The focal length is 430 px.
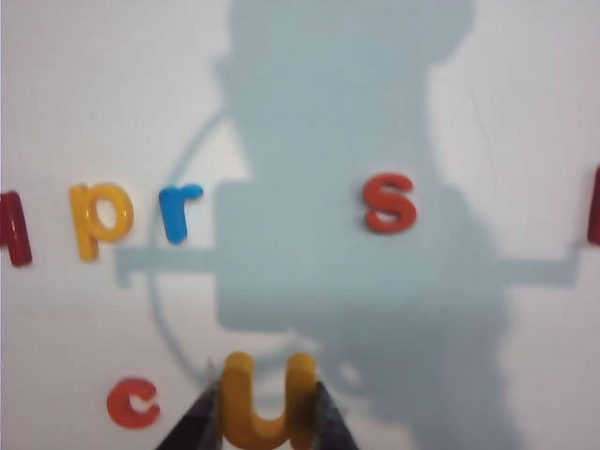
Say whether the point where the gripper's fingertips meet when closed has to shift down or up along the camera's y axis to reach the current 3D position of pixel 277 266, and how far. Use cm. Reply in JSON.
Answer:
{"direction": "up", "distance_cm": 1.9}

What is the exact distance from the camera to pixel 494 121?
0.517 feet

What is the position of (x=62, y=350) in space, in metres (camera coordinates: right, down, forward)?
(-0.109, 0.057, 0.193)

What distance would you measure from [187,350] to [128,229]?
59mm

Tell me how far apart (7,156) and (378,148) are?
14.8 centimetres

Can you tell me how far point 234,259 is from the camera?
0.177 meters

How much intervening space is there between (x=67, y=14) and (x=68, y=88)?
26 mm

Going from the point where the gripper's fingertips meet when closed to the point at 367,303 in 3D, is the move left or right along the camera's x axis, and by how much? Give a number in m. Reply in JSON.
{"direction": "right", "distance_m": 0.035}

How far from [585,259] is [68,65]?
0.697 feet

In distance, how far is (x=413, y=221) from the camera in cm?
16.4

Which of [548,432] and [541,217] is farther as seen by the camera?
[548,432]

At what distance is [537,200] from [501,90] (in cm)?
4.4

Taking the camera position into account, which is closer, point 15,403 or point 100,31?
point 100,31

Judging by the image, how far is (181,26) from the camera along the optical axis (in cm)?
15.6

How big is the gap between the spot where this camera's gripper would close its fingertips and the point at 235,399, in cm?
0.9

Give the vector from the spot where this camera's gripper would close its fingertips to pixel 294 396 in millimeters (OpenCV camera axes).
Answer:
(6, 3, 3)

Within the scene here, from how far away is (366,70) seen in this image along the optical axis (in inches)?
6.14

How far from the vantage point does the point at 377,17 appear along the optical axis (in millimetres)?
151

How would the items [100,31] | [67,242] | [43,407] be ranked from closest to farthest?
[100,31]
[67,242]
[43,407]

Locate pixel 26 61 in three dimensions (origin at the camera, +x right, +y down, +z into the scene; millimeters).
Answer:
(-106, -62, 163)

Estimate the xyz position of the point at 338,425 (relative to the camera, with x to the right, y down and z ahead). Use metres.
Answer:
(0.006, 0.038, 0.081)

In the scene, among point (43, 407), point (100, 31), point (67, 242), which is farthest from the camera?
point (43, 407)

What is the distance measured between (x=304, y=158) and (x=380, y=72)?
0.042m

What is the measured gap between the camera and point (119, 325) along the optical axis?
18.8cm

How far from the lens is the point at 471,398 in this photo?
185mm

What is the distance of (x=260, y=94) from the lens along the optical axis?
16.0 centimetres
